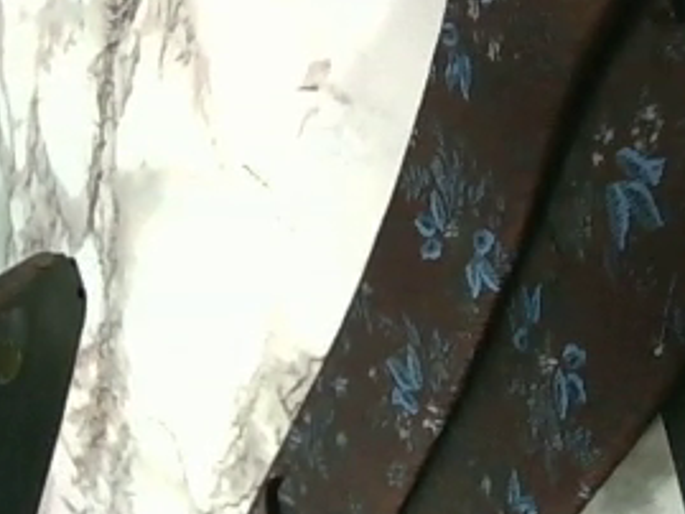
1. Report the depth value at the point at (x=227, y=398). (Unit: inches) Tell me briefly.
The distance between the lens and the point at (x=227, y=398) is 11.7 inches.
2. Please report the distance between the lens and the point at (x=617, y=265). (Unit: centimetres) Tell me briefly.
The point at (x=617, y=265) appears at a camera distance of 14.1 centimetres.
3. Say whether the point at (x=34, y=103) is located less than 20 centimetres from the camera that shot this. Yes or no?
No.
